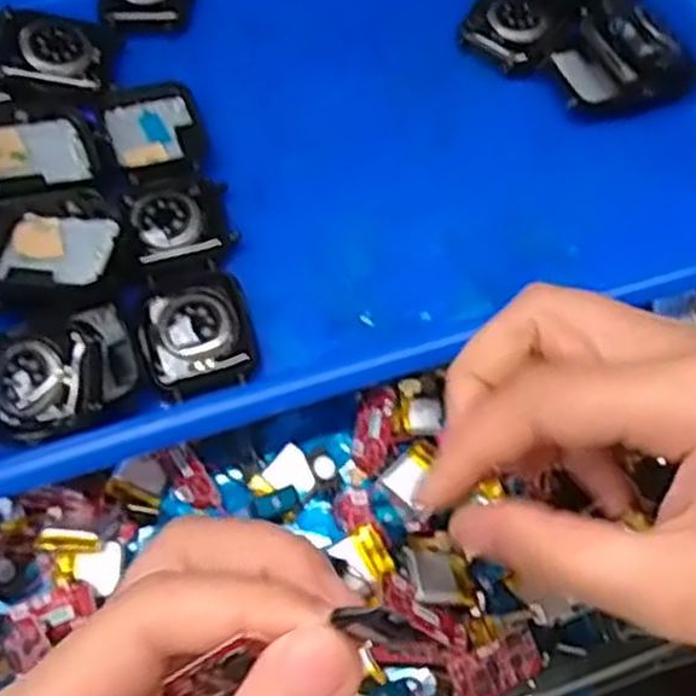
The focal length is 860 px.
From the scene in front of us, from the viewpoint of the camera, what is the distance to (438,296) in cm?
30.8

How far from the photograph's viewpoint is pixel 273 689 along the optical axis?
0.151m

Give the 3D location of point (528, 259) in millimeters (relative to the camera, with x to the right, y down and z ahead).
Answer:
(67, -33, 315)

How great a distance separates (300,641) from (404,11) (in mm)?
281

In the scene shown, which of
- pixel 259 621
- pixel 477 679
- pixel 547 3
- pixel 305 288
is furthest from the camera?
pixel 547 3

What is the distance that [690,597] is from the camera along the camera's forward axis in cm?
19.2

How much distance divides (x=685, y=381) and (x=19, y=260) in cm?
21.3

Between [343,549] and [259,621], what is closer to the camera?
[259,621]

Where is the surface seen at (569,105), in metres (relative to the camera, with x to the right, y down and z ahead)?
(0.087, -0.095, 0.333)

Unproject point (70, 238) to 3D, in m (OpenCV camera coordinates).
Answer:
(-0.093, -0.037, 0.298)

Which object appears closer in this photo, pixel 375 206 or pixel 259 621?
pixel 259 621

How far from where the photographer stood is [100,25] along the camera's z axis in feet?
1.148

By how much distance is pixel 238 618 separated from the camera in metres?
0.160

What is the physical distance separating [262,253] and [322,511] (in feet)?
0.309

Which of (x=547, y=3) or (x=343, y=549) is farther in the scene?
(x=547, y=3)

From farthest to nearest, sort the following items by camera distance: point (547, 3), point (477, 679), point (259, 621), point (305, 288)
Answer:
point (547, 3)
point (305, 288)
point (477, 679)
point (259, 621)

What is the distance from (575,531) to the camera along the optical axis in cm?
20.9

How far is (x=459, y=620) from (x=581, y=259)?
0.137 metres

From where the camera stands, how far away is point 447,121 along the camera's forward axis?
334mm

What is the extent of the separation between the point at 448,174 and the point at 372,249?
4.3cm

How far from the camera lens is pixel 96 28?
349mm

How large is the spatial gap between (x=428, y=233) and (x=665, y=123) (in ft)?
0.343

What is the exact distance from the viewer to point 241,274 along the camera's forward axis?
308 millimetres
